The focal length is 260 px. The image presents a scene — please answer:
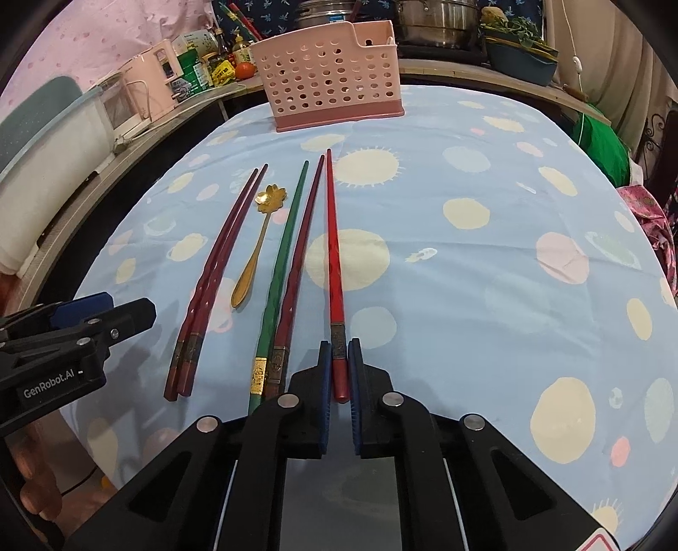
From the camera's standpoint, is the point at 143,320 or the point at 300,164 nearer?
the point at 143,320

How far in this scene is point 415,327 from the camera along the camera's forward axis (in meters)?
0.130

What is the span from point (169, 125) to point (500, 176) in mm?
567

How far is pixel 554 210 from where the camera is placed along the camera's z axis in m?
0.156

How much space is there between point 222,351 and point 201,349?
17mm

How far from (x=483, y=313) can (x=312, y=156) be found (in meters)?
0.225

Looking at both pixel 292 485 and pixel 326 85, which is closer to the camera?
pixel 292 485

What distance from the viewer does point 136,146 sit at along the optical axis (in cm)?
32.4

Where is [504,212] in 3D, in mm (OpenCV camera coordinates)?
(122, -54, 163)

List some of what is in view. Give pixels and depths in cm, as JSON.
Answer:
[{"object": "bright red chopstick", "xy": [333, 254], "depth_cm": 16.2}, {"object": "table", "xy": [487, 297], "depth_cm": 13.0}, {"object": "pink holder", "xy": [326, 81], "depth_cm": 26.4}, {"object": "tabletop", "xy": [466, 276], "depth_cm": 14.0}, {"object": "gold spoon", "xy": [259, 246], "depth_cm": 18.5}]

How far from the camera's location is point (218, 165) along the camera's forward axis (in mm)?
297

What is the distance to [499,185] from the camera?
18.0 centimetres

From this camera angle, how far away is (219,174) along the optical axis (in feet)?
0.911

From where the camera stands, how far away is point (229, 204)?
0.230 m

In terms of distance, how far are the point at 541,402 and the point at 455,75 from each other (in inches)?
25.44

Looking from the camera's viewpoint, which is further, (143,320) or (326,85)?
(326,85)

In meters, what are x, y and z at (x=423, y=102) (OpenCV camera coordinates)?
(0.131, -0.288, 0.327)

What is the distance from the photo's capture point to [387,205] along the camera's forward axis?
0.610ft
